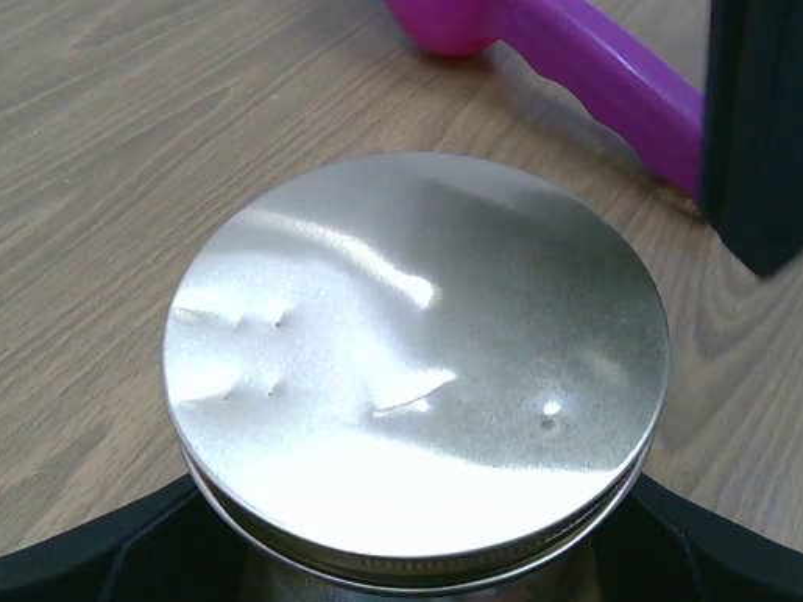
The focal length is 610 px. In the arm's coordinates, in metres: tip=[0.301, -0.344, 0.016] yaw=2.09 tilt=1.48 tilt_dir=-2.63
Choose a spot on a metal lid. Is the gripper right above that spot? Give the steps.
Metal lid: pixel (420, 359)
Going straight down, the gripper lands at: (420, 458)
Error right in the picture: about 0.000 m
Error up in the picture: about -0.013 m, after correcting for the viewing angle (in raw pixels, the point is above the landing spot)
Picture right, in the arm's axes = (cos(yaw), sin(yaw)) = (cos(2.09), sin(2.09)) = (-0.496, 0.868)
Picture up, in the arm's axes = (-sin(yaw), cos(yaw)) = (-0.868, -0.496)
Move = error right * picture right + error up * picture up = 0.000 * (-0.496, 0.868) + (-0.013) * (-0.868, -0.496) = (0.011, 0.006) m
Target = tip + move = (0.301, -0.344) + (0.011, 0.006) = (0.312, -0.338) m
Distance to move = sqrt(0.011^2 + 0.006^2) = 0.013 m
Lined up (within 0.02 m)? 0.013 < 0.02, so yes
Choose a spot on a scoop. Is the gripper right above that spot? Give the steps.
Scoop: pixel (599, 64)
Going straight down, the gripper lands at: (420, 458)
Error right in the picture: about 0.060 m
Error up in the picture: about 0.143 m
Picture right, in the arm's axes = (cos(yaw), sin(yaw)) = (cos(2.09), sin(2.09)) = (-0.496, 0.868)
Picture up, in the arm's axes = (-sin(yaw), cos(yaw)) = (-0.868, -0.496)
Move = error right * picture right + error up * picture up = 0.060 * (-0.496, 0.868) + 0.143 * (-0.868, -0.496) = (-0.154, -0.019) m
Target = tip + move = (0.301, -0.344) + (-0.154, -0.019) = (0.147, -0.363) m
Distance to move = sqrt((-0.154)^2 + (-0.019)^2) = 0.155 m
Lined up (within 0.02 m)? 0.155 >= 0.02, so no
